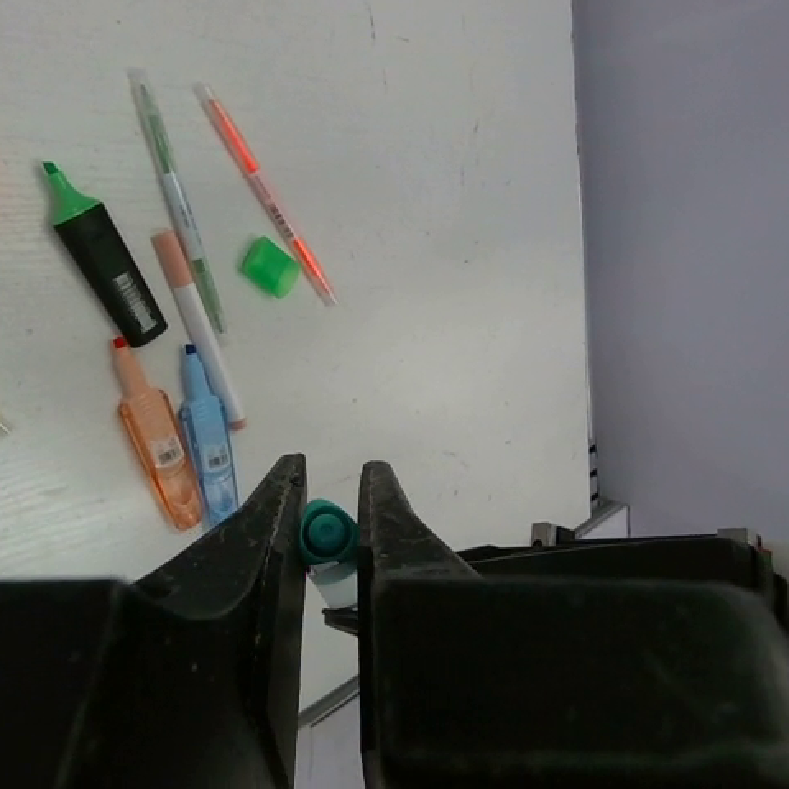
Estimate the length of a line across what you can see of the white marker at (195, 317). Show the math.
True size ≈ 12.2 cm
Edge pixels: (161, 231), (239, 427)
Apparent size = √((239 − 161)² + (427 − 231)²) = 211 px
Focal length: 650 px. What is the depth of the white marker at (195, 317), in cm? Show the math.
Depth = focal length × true size / apparent size = 650 × 12.2 / 211 = 37.6 cm
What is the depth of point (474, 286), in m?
0.55
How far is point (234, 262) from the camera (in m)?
0.39
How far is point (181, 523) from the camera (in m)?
0.37
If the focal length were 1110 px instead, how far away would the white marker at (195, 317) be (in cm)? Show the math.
Depth = focal length × true size / apparent size = 1110 × 12.2 / 211 = 64.2 cm
